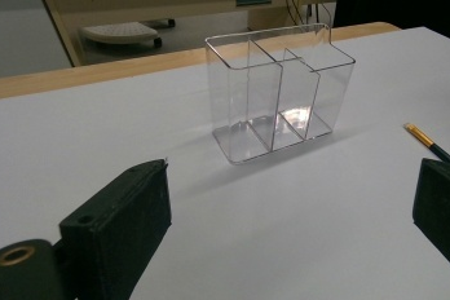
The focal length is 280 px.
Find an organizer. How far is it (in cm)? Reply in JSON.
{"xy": [279, 71], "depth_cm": 22.1}
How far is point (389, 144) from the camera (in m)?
0.312
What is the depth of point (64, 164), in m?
0.259
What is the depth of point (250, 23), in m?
2.039
